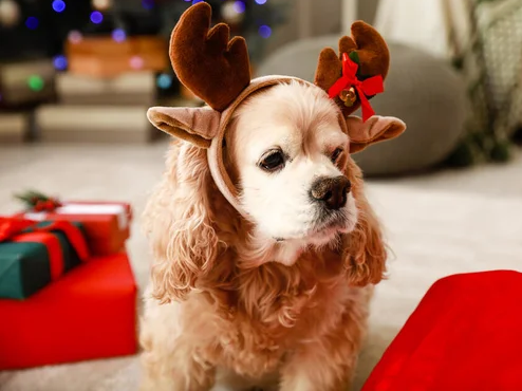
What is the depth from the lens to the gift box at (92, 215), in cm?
146.3
